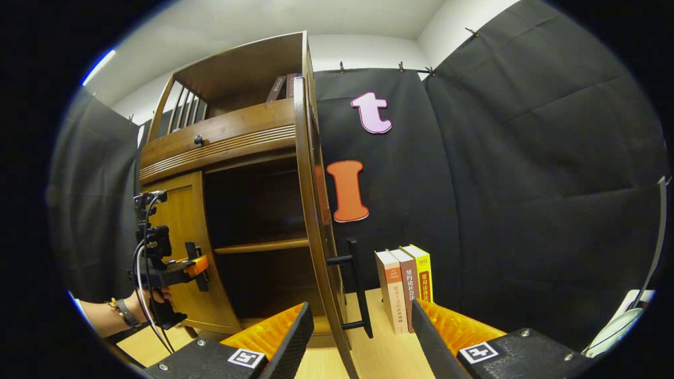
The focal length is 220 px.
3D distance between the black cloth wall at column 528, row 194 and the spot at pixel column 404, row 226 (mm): 624
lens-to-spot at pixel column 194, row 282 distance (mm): 451
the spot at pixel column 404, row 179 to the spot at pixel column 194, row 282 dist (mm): 1027
